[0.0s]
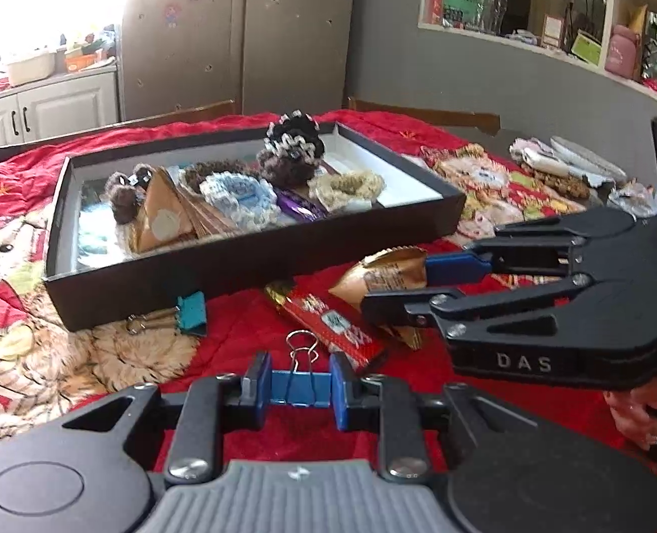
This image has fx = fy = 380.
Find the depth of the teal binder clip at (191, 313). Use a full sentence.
The estimated depth of the teal binder clip at (191, 313) from the camera is 202 mm.

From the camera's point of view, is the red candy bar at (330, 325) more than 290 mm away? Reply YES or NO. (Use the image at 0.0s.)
NO

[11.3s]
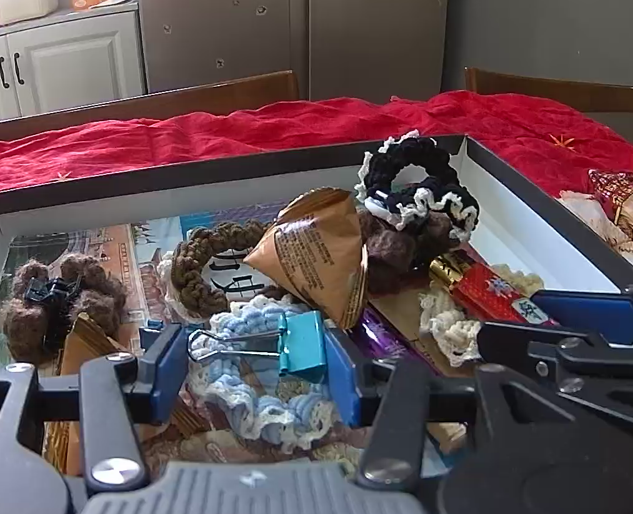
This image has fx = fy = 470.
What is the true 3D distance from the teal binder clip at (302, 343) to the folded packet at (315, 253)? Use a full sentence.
A string stretched from the teal binder clip at (302, 343) to the folded packet at (315, 253) would measure 37 mm.

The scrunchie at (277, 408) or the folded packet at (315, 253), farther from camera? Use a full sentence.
As for the scrunchie at (277, 408) and the folded packet at (315, 253), the farther away is the folded packet.

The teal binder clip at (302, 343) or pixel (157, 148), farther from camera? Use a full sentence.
Of the teal binder clip at (302, 343) and pixel (157, 148), the one sitting further away is pixel (157, 148).

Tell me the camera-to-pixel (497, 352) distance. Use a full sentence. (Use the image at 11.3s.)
Seen from the camera, pixel (497, 352) lies at a depth of 157 mm.

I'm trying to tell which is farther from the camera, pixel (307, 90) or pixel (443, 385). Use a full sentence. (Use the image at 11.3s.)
Comparing pixel (307, 90) with pixel (443, 385), the object at greater depth is pixel (307, 90).

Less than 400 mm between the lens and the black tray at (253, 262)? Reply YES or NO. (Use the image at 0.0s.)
YES

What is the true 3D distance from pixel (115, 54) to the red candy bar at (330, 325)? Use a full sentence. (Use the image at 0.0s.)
Taking depth into account, pixel (115, 54) and the red candy bar at (330, 325) are 1784 mm apart.

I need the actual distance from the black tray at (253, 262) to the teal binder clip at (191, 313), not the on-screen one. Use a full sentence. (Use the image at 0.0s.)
Between the black tray at (253, 262) and the teal binder clip at (191, 313), the distance is 49 mm.

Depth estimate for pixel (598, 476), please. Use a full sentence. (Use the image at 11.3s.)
The estimated depth of pixel (598, 476) from the camera is 56 mm.

